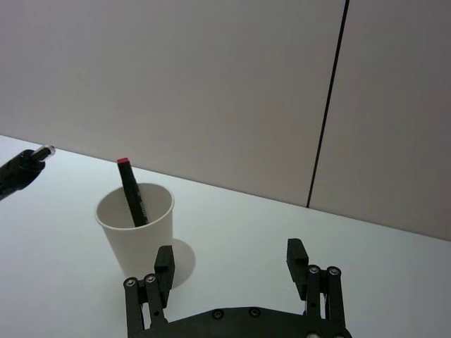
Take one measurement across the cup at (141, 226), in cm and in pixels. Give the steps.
Actual span: about 7.4 cm
Edge pixels: (110, 243), (171, 211)
Span in the image = sqrt((171 - 110)^2 + (243 - 211)^2) = 69 px
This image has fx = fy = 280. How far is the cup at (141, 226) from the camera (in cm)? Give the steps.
Depth = focal length * actual span / span in the image = 280 * 7.4 / 69 = 30.0 cm
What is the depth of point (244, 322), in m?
0.109
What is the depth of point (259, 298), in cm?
34.4
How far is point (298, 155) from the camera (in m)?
0.452
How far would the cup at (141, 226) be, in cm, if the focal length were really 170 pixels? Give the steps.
Depth = focal length * actual span / span in the image = 170 * 7.4 / 69 = 18.2 cm
